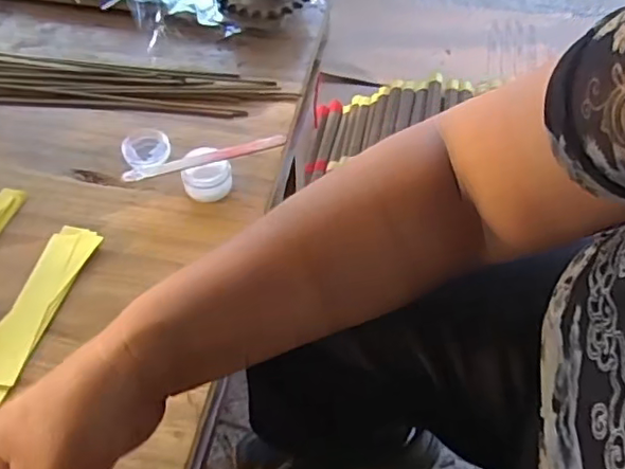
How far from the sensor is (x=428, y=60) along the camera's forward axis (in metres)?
1.22

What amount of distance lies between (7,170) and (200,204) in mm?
161

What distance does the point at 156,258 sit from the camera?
0.43m

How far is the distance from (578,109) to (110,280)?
30.8 centimetres

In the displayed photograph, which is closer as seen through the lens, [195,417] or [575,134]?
[575,134]

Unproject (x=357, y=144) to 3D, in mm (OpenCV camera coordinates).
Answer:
(70, -142, 978)

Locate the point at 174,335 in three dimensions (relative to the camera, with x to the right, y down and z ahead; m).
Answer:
(-0.063, 0.046, 0.273)

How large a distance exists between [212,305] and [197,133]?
0.26 metres

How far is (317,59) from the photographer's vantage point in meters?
0.59

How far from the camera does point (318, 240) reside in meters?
0.29

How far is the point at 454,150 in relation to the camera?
0.30 m

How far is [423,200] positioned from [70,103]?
0.36m

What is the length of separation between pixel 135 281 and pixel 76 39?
287 millimetres

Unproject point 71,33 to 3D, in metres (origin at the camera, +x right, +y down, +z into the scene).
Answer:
(-0.233, -0.193, 0.587)

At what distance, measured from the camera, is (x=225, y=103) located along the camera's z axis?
523 millimetres

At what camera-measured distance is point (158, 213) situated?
17.75 inches

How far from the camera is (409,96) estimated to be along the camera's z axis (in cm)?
97.8

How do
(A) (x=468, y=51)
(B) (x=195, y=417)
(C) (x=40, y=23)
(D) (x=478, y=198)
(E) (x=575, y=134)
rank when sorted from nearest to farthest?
1. (E) (x=575, y=134)
2. (D) (x=478, y=198)
3. (B) (x=195, y=417)
4. (C) (x=40, y=23)
5. (A) (x=468, y=51)

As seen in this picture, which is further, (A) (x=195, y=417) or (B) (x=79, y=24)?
(B) (x=79, y=24)

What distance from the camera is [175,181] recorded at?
0.47 meters

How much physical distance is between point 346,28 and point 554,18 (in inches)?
17.54

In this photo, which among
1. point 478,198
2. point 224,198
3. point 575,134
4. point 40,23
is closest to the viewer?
point 575,134

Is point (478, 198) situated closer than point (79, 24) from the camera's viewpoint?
Yes
